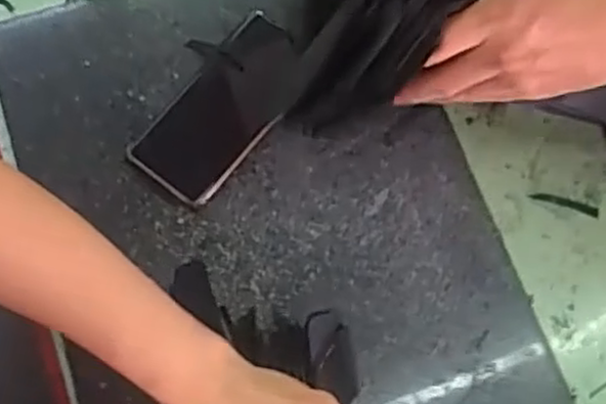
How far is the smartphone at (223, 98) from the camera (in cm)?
59.3
